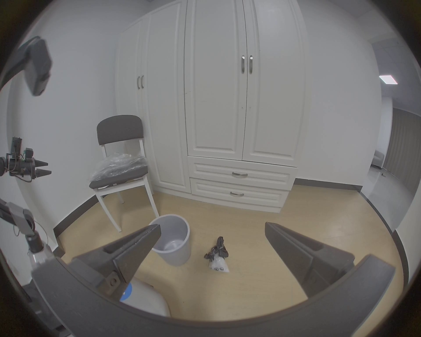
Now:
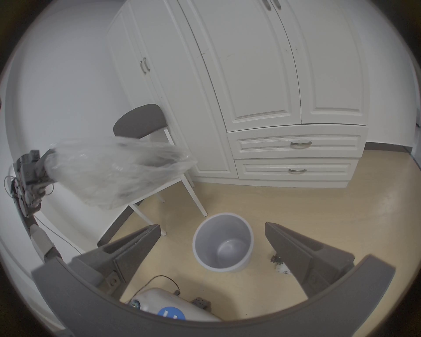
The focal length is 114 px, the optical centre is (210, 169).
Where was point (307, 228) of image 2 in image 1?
[239, 238]
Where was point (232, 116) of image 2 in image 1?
[194, 145]
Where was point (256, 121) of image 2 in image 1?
[209, 152]
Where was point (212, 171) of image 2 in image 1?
[171, 183]
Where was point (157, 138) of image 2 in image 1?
[131, 146]
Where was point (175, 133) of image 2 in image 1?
[148, 146]
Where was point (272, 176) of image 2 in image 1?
[218, 196]
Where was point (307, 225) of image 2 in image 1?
[239, 236]
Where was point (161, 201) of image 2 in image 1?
[121, 202]
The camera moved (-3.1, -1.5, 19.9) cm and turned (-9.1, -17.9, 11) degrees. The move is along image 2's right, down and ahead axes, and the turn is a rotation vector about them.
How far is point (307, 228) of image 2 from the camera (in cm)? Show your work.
In image 1: (239, 238)
Lens distortion: too large to triangulate
Depth ≈ 44.2 cm
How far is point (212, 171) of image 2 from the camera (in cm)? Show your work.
In image 1: (171, 183)
Lens distortion: small
With the camera's turn undone = (171, 183) rotated by (9.1, 17.9, -11) degrees = (210, 168)
Disparity in y = 168 - 171 = -3 px, too small to triangulate
Depth ≈ 90.9 cm
